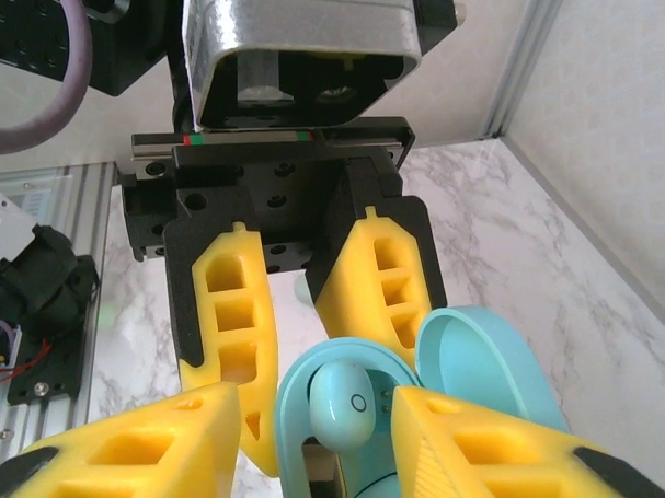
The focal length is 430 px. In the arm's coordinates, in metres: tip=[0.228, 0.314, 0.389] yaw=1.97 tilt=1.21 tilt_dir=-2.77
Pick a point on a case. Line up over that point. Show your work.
Case: pixel (294, 405)
Going straight down, the gripper lands at: (313, 419)
Error right in the picture ≈ -0.004 m
Error up in the picture ≈ 0.005 m
Picture right, in the arm's axes = (cos(yaw), sin(yaw)) = (cos(1.97), sin(1.97)) = (-0.389, 0.921)
Picture up, in the arm's axes = (-sin(yaw), cos(yaw)) = (-0.921, -0.389)
Move = error right · picture right + error up · picture up = -0.004 · (-0.389, 0.921) + 0.005 · (-0.921, -0.389) = (-0.003, -0.006) m
Goal = tip + move = (0.228, 0.314) + (-0.003, -0.006) = (0.225, 0.308) m
Length of the move = √((-0.003)² + (-0.006)²) = 0.007 m
Lined up before the move (within 0.02 m)? 0.007 < 0.02, so yes
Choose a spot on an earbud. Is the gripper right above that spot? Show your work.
Earbud: pixel (346, 401)
Going straight down, the gripper lands at: (313, 419)
Error right in the picture ≈ 0.007 m
Error up in the picture ≈ 0.002 m
Picture right, in the arm's axes = (cos(yaw), sin(yaw)) = (cos(1.97), sin(1.97)) = (-0.389, 0.921)
Picture up, in the arm's axes = (-sin(yaw), cos(yaw)) = (-0.921, -0.389)
Move = error right · picture right + error up · picture up = 0.007 · (-0.389, 0.921) + 0.002 · (-0.921, -0.389) = (-0.005, 0.006) m
Goal = tip + move = (0.228, 0.314) + (-0.005, 0.006) = (0.223, 0.320) m
Length of the move = √((-0.005)² + 0.006²) = 0.008 m
Lined up (within 0.02 m)? 0.008 < 0.02, so yes
